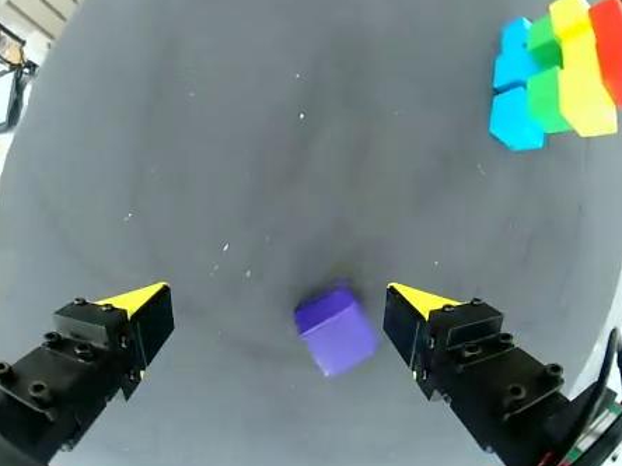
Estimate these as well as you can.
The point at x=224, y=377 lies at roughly 160mm from the camera.
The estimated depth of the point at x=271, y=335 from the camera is 159mm.
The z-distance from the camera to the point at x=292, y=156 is 148mm.
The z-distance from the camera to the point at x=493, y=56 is 160mm.
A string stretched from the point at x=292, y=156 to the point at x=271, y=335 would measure 99mm.
